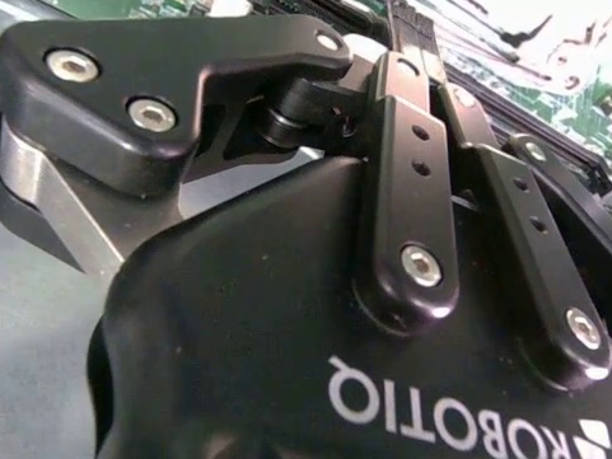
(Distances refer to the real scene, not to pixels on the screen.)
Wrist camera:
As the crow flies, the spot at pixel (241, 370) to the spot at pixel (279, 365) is 0.005 m.
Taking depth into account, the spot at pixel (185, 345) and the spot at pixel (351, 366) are 0.023 m apart.
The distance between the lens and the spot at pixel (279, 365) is 0.067 m.
